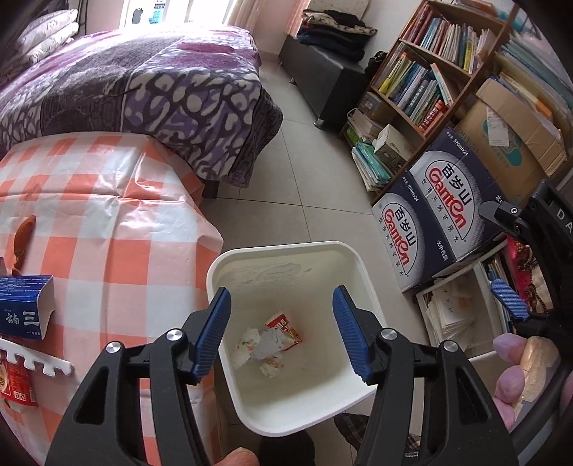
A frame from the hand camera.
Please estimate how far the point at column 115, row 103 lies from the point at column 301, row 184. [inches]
25.2

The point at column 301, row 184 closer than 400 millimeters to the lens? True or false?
False.

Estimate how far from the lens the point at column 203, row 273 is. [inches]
9.4

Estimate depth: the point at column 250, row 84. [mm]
373

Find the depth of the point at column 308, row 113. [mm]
1165

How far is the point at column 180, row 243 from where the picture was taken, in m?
0.242

